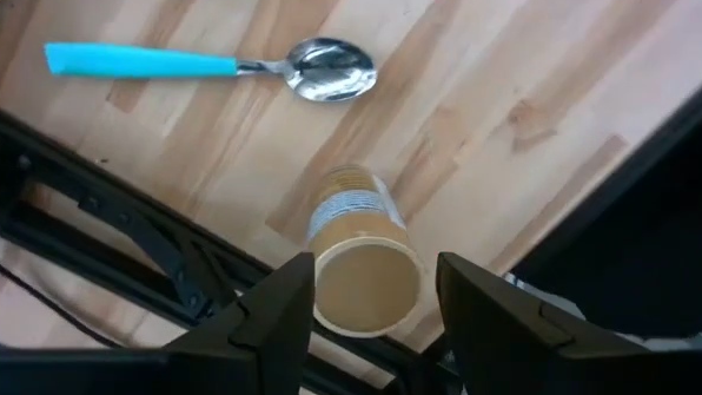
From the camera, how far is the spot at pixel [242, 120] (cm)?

25.4 cm or so.

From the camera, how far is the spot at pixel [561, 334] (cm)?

Its depth is about 6.2 cm.

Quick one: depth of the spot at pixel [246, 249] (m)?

It's roughly 0.292 m from the lens.

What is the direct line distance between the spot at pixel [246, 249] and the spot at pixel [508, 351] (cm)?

They're about 24.8 cm apart.

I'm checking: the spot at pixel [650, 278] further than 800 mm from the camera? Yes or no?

no

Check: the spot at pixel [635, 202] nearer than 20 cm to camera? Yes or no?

no

